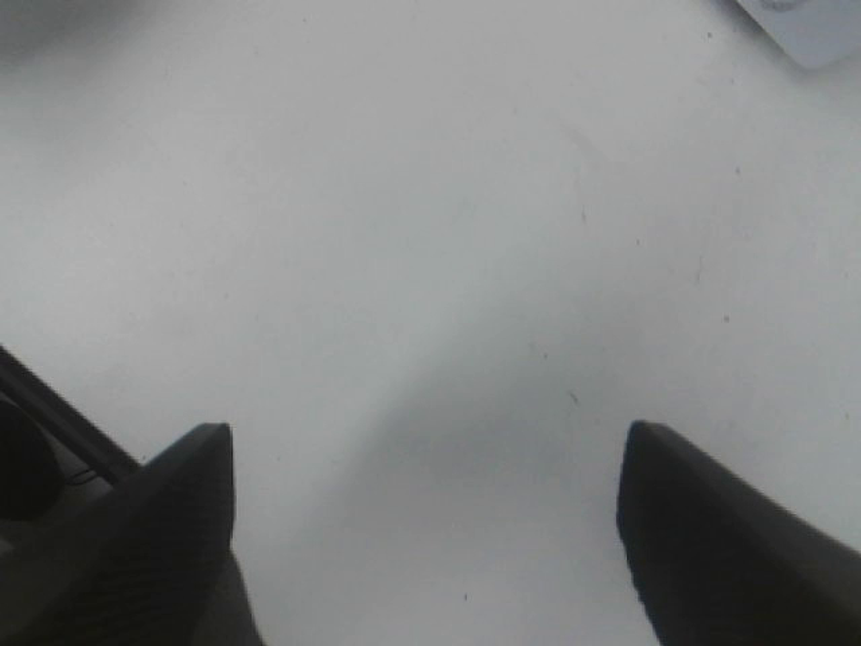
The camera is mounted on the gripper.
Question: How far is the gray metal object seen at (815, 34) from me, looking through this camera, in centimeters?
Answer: About 27.1 cm.

